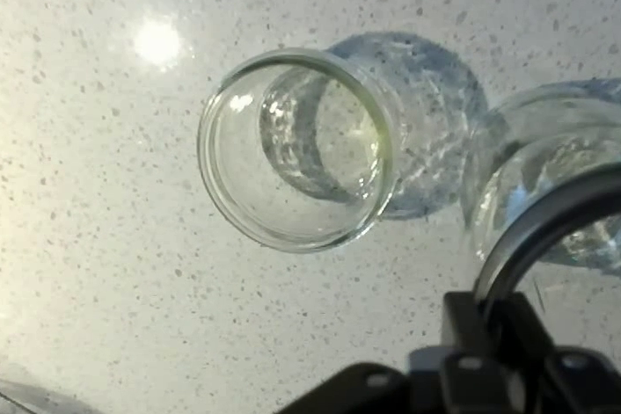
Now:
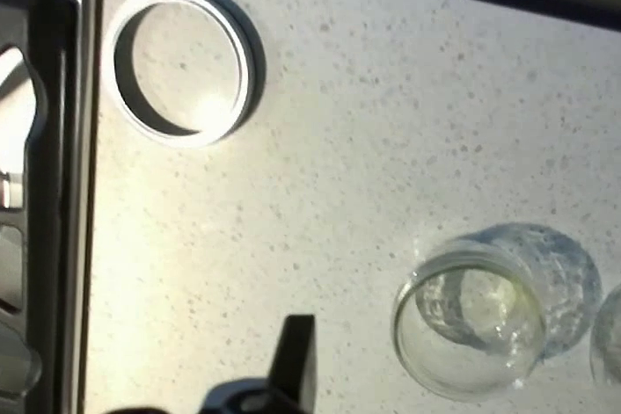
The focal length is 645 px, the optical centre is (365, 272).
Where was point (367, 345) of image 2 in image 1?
[215, 209]
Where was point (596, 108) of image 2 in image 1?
out of view
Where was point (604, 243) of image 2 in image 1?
[488, 53]
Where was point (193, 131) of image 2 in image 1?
out of view
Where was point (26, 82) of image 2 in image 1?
out of view
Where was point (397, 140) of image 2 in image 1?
out of view
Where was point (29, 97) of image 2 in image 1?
out of view
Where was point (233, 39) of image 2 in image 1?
out of view
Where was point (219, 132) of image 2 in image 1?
out of view
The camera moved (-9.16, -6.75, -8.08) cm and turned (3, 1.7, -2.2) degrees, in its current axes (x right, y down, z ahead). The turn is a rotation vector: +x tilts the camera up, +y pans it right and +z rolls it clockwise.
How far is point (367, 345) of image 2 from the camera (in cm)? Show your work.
Same point in image 1: (215, 209)
Lens distortion: small
Corrected for the turn = (215, 209) rotated by (-3, -1.7, 2.2) degrees = (197, 237)
Shift in x = 197 - 367 = -170 px
Pixels from centre = 197 - 365 = -168 px
Depth = (focal length * move right - pixels from centre * move ahead) / shift = (645 * (-9.16) - (-168) * (-8.08)) / (-170) = (-5908.2 - 1357.44) / (-170) = -7265.64 / (-170) = 42.7 cm
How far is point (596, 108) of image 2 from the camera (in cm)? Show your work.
Same point in image 1: out of view, so can't triangulate
Depth ~ 36.3 cm
